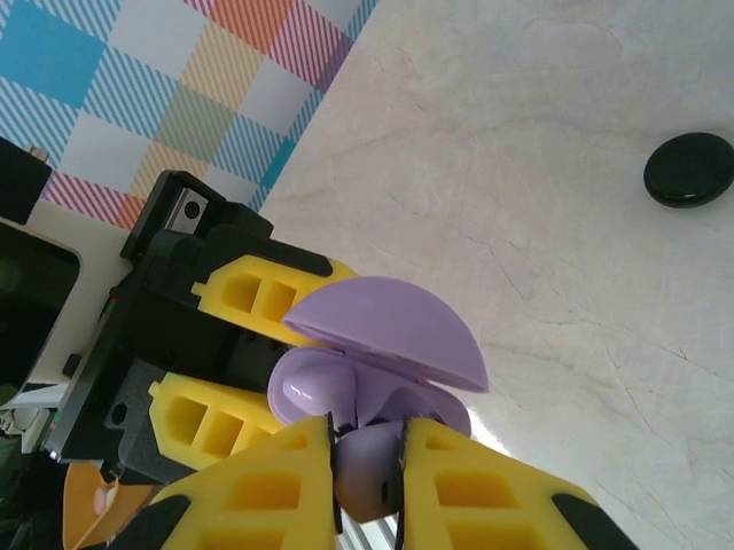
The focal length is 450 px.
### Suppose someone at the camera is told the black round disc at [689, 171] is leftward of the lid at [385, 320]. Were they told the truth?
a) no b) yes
a)

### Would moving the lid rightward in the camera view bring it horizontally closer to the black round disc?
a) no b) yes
b)

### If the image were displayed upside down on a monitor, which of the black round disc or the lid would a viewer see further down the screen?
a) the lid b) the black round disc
b)

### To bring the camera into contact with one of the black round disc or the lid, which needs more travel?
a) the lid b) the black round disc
b)

